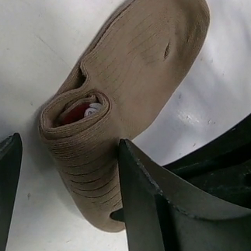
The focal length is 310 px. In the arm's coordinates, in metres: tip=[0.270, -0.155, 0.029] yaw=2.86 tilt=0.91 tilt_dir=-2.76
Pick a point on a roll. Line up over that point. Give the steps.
Roll: pixel (82, 112)
Spot straight below the gripper: (69, 143)
Gap right in the image ≈ 0.016 m
Gap up in the image ≈ 0.010 m
Image right, in the arm's axes = (cos(yaw), sin(yaw)) = (cos(2.86), sin(2.86)) = (-0.961, 0.278)
Image up, in the arm's axes = (-sin(yaw), cos(yaw)) = (-0.278, -0.961)
Move = gap right · image right + gap up · image up = 0.016 · (-0.961, 0.278) + 0.010 · (-0.278, -0.961) = (-0.018, -0.005) m
Goal = tip + move = (0.270, -0.155) + (-0.018, -0.005) = (0.252, -0.160) m
Length of the move = √((-0.018)² + (-0.005)²) = 0.019 m
Lined up before moving (within 0.02 m)? 0.019 < 0.02, so yes
